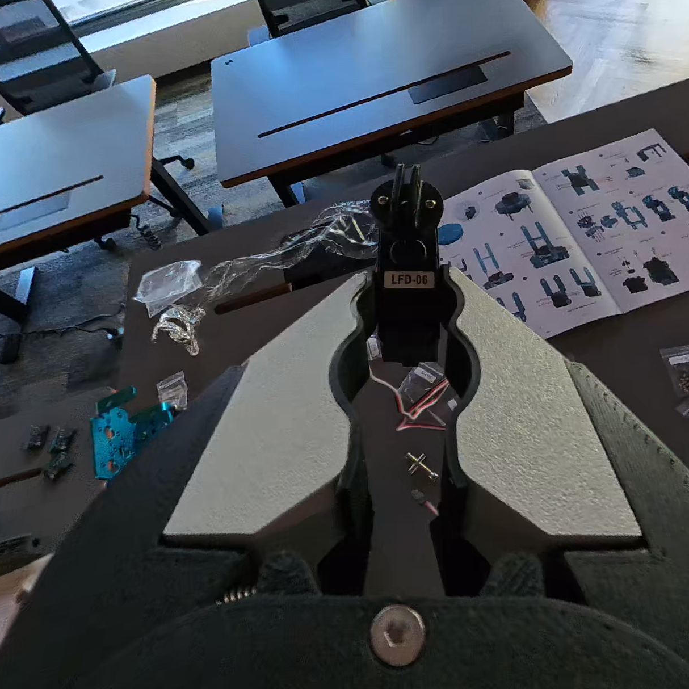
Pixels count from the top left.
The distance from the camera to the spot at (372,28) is 5.6 ft.
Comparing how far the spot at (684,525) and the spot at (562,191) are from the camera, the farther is the spot at (562,191).
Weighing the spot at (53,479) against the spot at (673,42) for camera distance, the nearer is the spot at (53,479).
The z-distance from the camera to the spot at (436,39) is 5.1 ft.
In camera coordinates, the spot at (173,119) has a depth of 9.9 ft.
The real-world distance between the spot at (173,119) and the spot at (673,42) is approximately 9.6 ft.
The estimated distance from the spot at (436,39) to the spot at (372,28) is 1.0 ft.
